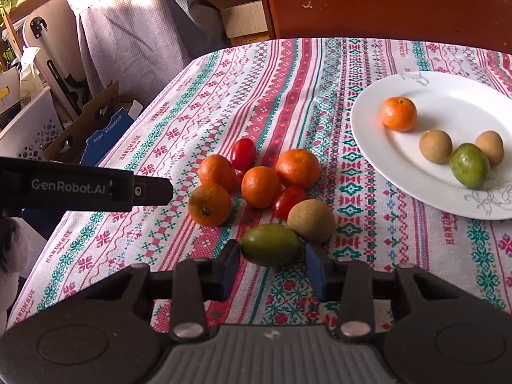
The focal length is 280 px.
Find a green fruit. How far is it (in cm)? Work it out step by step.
Position in the image: (270, 243)
Opposite edges: (270, 267), (274, 223)
Span in the image = sqrt((274 - 270)^2 + (267 - 223)^2) = 44 px
Real span: about 2.4 cm
Depth = focal length * real span / span in the image = 280 * 2.4 / 44 = 15.3 cm
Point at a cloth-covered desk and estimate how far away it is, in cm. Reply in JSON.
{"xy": [420, 235], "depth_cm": 16.2}
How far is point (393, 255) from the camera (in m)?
0.160
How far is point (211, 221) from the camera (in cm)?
18.9
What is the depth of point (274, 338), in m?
0.054
